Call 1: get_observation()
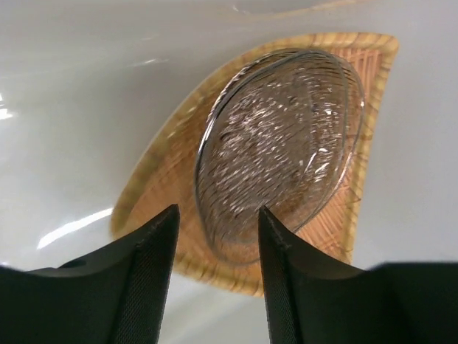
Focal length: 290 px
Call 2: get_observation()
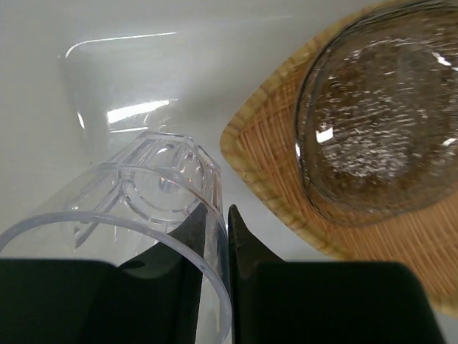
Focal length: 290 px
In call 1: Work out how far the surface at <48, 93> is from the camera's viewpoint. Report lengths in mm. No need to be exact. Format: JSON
{"value_mm": 144}
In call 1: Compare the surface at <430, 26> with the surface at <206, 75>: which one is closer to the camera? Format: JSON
{"value": "surface at <206, 75>"}
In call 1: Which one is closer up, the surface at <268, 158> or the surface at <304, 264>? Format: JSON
{"value": "surface at <304, 264>"}
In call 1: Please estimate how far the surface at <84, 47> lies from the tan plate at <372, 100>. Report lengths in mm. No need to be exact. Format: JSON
{"value_mm": 211}
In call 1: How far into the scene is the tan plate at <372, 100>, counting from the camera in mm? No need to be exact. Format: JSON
{"value_mm": 236}
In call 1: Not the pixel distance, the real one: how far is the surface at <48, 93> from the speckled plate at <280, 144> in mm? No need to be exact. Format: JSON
{"value_mm": 146}
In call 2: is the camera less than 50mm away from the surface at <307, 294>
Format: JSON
{"value": true}
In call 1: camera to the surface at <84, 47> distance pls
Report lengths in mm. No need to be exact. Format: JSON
{"value_mm": 146}
